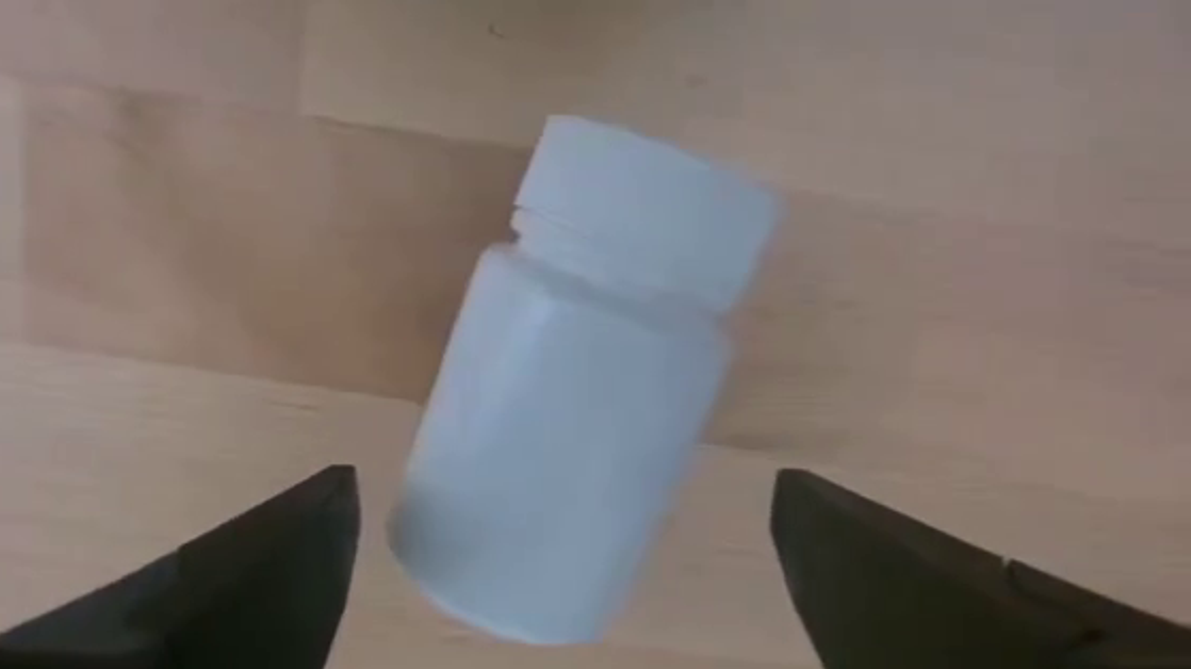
How wide do my fingers need to spread to hold the bottle near (x=586, y=354), in cm? Digits only.
Answer: 3.6
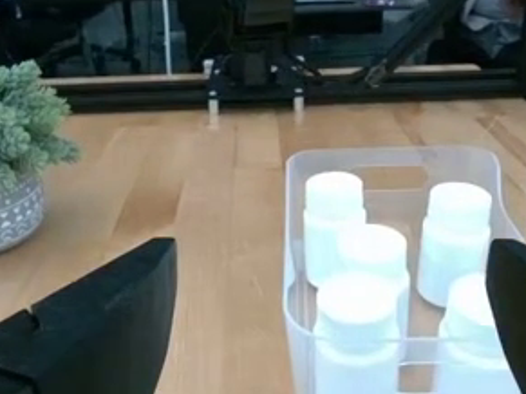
How wide do my fingers need to spread to hold the cap near (x=456, y=201), in cm? Digits only.
Answer: 3.7
